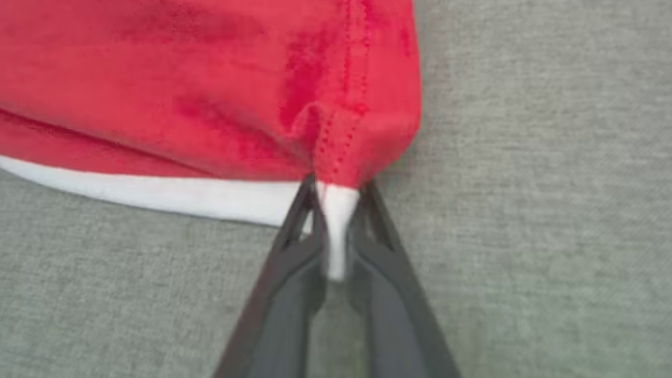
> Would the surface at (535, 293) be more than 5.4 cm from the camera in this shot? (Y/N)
Y
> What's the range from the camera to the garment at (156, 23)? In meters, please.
0.115
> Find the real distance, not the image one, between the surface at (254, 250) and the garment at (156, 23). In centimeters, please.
6.6
